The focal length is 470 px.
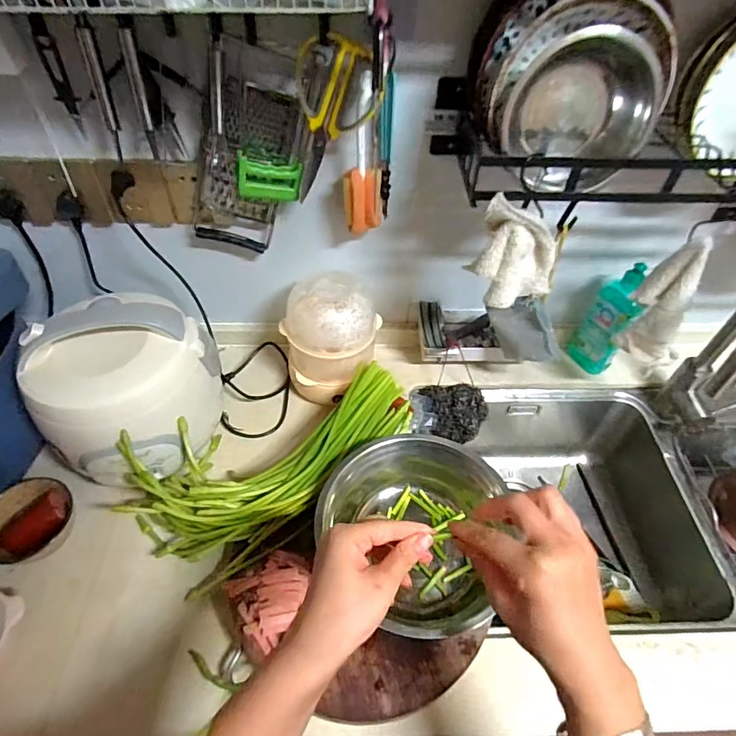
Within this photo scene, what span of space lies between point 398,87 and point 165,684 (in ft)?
2.452

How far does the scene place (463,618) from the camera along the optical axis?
53.5 centimetres

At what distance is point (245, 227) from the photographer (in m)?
0.700

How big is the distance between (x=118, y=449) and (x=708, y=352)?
838mm

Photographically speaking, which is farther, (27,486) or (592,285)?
(592,285)

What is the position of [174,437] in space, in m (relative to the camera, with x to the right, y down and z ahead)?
(-0.253, 0.090, 0.608)

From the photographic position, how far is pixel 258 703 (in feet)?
1.024

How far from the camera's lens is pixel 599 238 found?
745mm

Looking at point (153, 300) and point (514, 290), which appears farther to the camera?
point (153, 300)

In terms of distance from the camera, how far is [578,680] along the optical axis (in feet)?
1.002

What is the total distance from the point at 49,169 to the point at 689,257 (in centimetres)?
83.9

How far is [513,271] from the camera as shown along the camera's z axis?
0.533 meters

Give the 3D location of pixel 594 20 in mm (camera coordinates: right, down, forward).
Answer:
(211, -324, 433)

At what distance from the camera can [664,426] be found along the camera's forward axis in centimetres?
80.8

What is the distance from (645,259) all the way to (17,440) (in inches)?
37.20

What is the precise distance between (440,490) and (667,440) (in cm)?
43.7

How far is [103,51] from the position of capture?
0.498 m

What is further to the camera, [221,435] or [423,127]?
[221,435]

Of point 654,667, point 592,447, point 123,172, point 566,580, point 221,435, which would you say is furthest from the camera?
point 592,447

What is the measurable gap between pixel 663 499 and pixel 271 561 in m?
0.633

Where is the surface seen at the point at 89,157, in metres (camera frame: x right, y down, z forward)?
(-0.357, -0.269, 0.597)

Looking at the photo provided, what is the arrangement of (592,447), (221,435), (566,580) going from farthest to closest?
(592,447)
(221,435)
(566,580)

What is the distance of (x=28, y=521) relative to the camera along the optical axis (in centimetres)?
59.3
